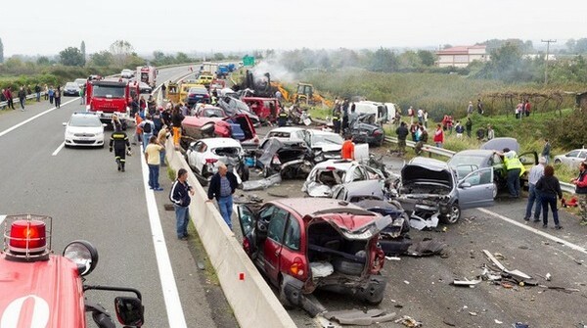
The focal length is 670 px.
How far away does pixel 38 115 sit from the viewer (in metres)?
40.5

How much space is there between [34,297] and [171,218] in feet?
40.2

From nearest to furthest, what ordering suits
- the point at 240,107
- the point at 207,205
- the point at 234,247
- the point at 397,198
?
the point at 234,247, the point at 207,205, the point at 397,198, the point at 240,107

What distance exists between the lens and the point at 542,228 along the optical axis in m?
16.9

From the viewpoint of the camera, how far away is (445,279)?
41.3ft

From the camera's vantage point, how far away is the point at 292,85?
2817 inches

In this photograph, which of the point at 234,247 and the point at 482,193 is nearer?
the point at 234,247

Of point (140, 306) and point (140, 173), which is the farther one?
point (140, 173)

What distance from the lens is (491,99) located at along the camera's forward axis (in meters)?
55.3

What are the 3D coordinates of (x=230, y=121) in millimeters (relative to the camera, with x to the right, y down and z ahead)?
(-2571, -1714, 27453)

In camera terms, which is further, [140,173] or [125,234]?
[140,173]

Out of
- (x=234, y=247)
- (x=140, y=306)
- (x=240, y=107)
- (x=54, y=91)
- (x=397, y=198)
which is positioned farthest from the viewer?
(x=54, y=91)

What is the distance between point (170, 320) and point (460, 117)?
4666 centimetres

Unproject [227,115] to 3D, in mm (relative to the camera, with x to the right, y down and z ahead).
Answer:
(-3127, -2316, 31906)

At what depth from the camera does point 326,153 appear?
24188 millimetres

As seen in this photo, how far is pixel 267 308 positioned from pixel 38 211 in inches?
370

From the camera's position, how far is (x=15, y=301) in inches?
135

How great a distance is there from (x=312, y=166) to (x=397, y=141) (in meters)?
9.03

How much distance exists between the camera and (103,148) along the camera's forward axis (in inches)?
1069

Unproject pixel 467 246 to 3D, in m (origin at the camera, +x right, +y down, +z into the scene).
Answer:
(3.89, 1.84, 15.08)

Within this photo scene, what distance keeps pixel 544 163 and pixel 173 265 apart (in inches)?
430

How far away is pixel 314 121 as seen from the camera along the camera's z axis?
41.6m

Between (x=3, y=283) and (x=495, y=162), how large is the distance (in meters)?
18.5
